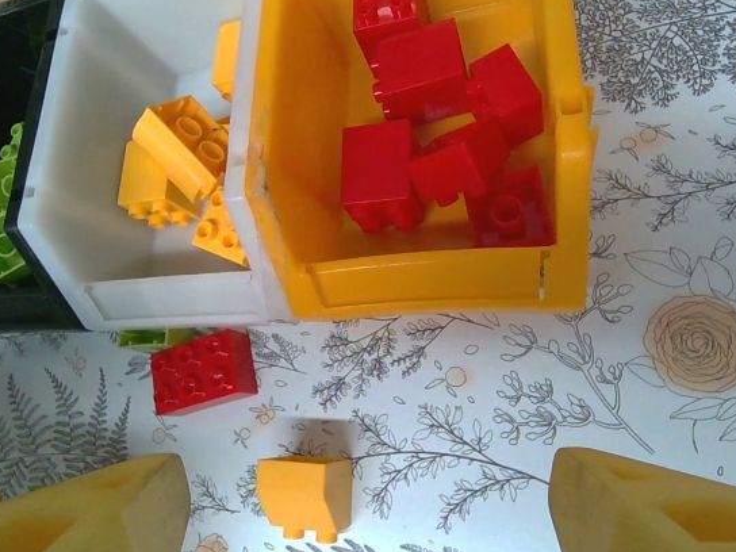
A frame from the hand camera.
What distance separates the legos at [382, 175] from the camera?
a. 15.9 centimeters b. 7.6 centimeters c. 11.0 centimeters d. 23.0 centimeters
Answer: d
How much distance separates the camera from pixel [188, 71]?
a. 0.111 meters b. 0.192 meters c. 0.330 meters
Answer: c
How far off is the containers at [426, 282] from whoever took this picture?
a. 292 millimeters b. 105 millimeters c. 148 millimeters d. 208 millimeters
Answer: d
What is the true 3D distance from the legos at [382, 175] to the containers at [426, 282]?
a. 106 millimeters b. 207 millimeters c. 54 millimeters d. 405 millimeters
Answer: c
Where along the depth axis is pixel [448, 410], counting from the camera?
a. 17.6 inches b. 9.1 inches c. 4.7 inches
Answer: b
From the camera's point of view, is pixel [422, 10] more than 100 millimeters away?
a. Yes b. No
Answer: a
